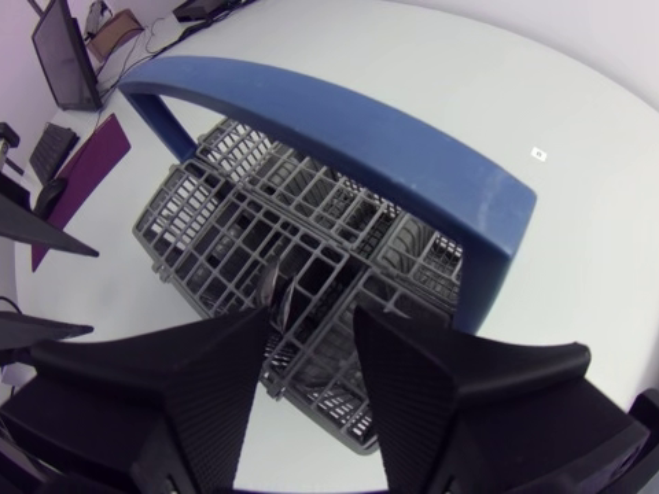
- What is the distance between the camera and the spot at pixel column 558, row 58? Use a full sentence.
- Along the camera's viewing axis, the spot at pixel column 558, row 58 is 32.3cm out.
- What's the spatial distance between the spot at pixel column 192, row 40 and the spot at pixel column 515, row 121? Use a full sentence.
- Measured point to point, the spot at pixel column 192, row 40 and the spot at pixel column 515, row 121 are 77.7cm apart.
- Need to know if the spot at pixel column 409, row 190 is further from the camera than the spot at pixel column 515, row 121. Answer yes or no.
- No.
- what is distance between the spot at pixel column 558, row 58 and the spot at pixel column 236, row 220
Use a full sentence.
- The 3D distance between the spot at pixel column 558, row 58 and the spot at pixel column 236, row 220 comes to 52.1cm.
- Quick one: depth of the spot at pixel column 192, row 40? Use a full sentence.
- In this image, the depth of the spot at pixel column 192, row 40 is roughly 63.3cm.
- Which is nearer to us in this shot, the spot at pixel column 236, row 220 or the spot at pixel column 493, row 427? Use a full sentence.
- Measured from the camera, the closer of the spot at pixel column 236, row 220 and the spot at pixel column 493, row 427 is the spot at pixel column 493, row 427.
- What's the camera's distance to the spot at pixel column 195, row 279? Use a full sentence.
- The spot at pixel column 195, row 279 has a depth from the camera of 17.0cm.
